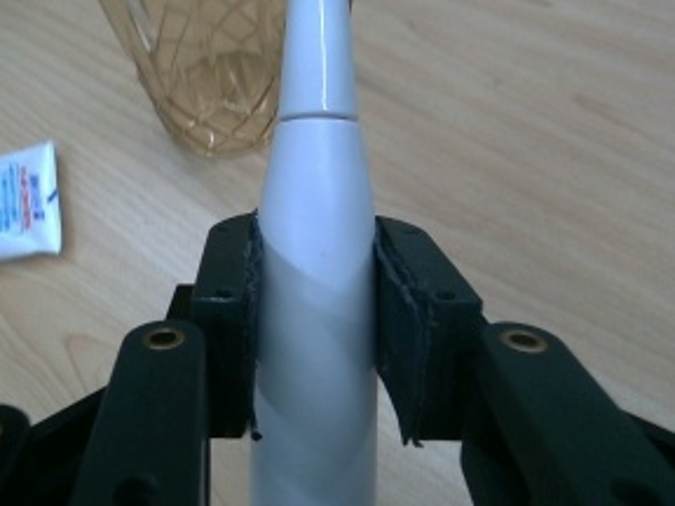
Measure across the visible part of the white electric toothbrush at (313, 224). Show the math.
Actual span ≈ 2.1 cm
Edge pixels: (258, 223), (373, 226)
Span in the image = √((373 − 258)² + (226 − 223)²) = 115 px
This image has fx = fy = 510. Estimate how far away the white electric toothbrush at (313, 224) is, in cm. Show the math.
Depth = focal length × actual span ÷ span in the image = 510 × 2.1 ÷ 115 = 9.3 cm
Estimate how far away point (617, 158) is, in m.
0.221
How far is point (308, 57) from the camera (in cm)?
9.5
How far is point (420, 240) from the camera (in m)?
0.093
